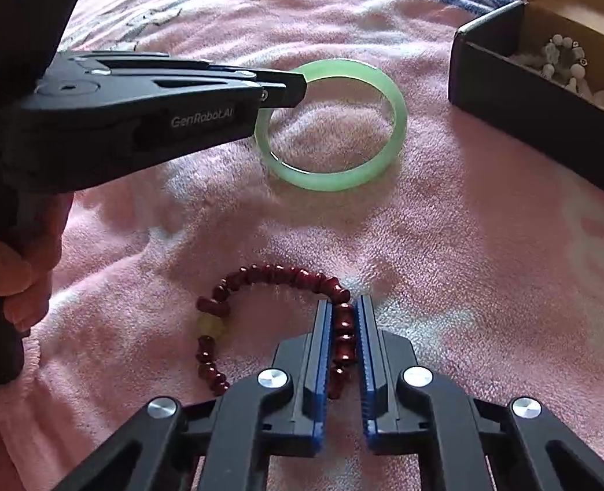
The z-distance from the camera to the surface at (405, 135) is 6.2 inches.
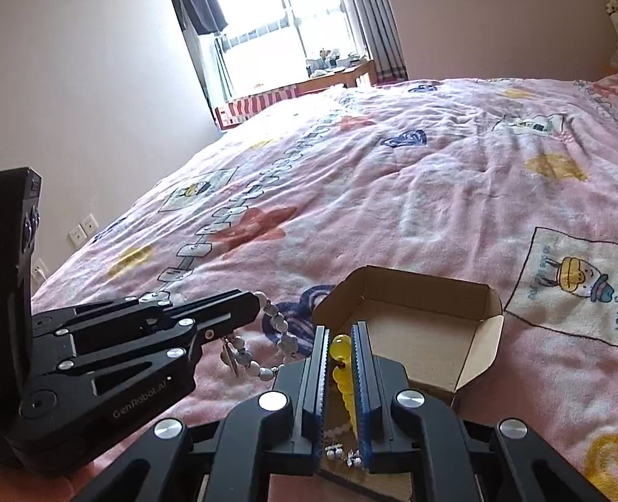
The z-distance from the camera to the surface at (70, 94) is 52.4 inches.
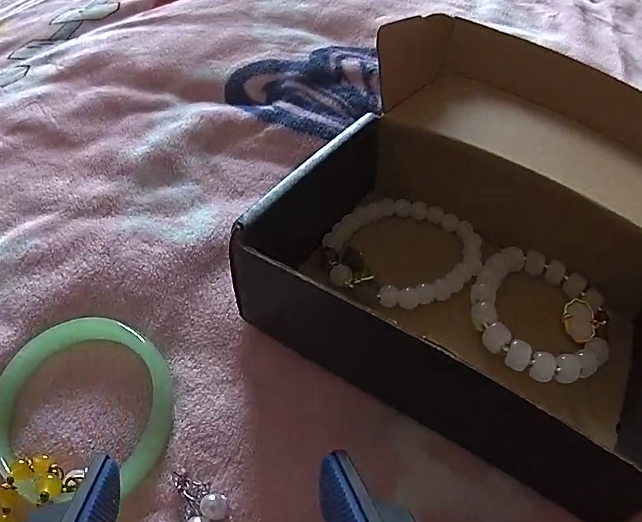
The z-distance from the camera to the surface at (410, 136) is 7.9 inches.
